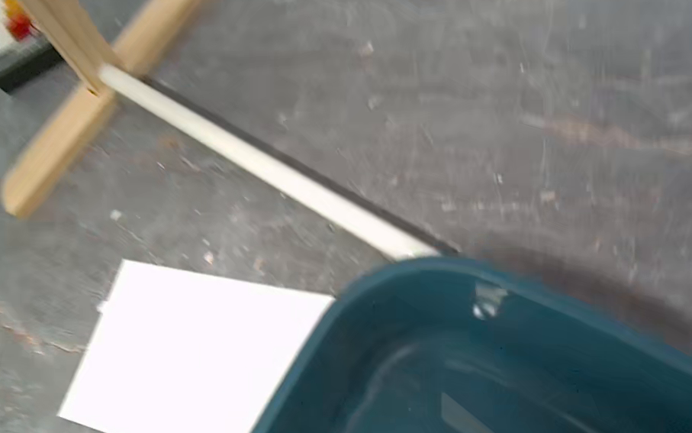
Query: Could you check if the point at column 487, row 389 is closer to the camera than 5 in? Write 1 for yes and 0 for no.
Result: 0
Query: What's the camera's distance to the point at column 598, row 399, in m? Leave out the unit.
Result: 0.218
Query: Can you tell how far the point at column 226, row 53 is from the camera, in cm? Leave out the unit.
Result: 36.9
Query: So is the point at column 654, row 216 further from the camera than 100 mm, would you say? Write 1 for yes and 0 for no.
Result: 1
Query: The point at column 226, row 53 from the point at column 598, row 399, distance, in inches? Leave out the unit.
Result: 11.8
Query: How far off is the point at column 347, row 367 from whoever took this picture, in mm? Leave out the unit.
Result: 220
